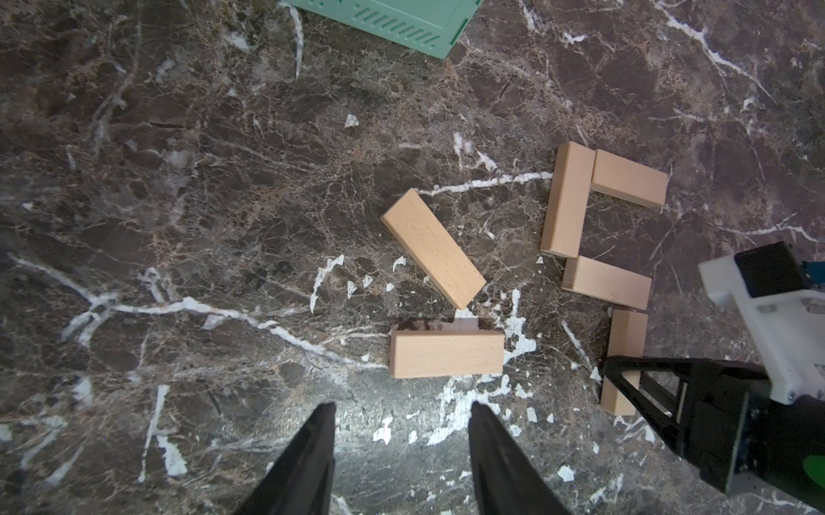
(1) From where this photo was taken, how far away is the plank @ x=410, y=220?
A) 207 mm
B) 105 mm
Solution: A
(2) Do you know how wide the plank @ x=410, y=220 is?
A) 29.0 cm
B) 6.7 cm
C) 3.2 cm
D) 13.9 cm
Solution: C
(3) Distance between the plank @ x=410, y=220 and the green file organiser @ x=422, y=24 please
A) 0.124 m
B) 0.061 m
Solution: A
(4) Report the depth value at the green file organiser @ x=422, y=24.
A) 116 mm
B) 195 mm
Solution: B
